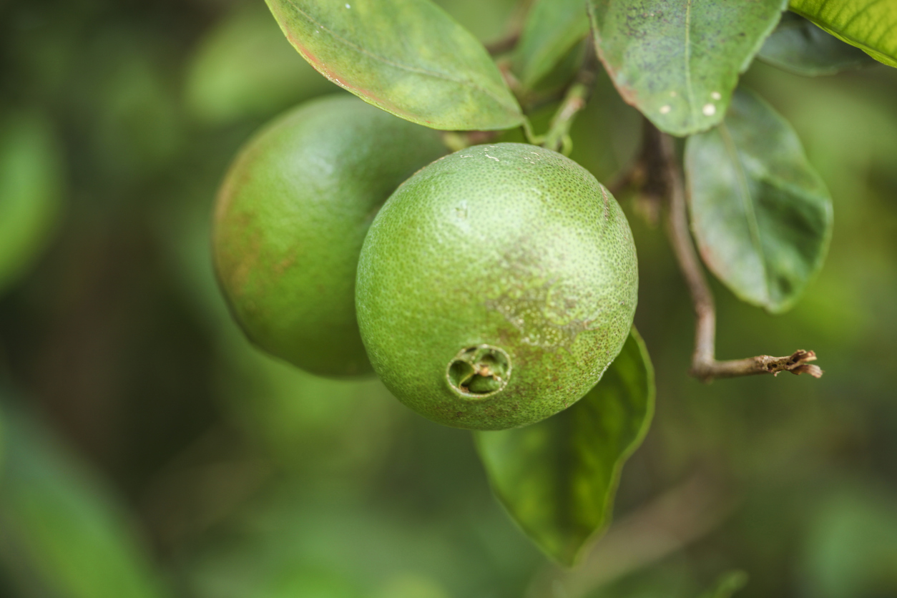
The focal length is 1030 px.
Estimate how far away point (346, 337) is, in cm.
24.5
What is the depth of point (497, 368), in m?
0.194
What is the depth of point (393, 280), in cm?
19.9
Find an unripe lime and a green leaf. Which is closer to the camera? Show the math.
Unripe lime: pixel (495, 286), depth ≈ 19.1 cm
Green leaf: pixel (573, 457), depth ≈ 25.4 cm
Comparison: 19.1 < 25.4
Answer: unripe lime
